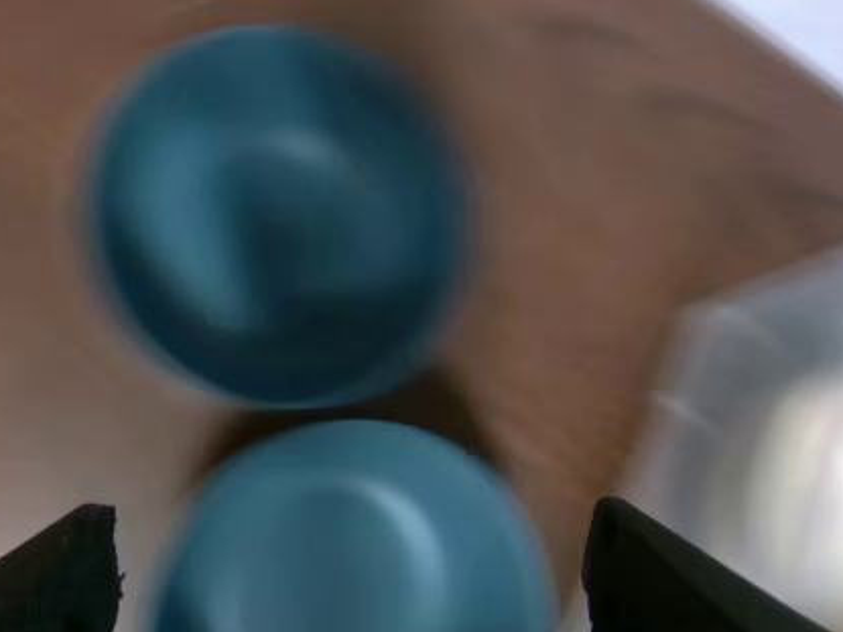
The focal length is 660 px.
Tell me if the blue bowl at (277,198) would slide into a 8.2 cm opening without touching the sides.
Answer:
Nope.
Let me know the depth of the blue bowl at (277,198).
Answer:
34.4 cm.
